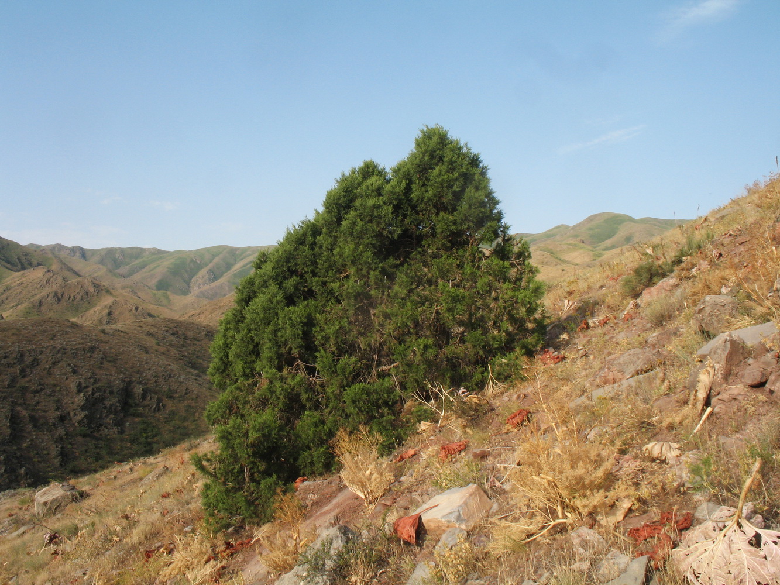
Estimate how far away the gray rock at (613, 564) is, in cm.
288.1
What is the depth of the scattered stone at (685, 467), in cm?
352.5
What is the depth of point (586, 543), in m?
3.230
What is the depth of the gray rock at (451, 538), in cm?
389.5
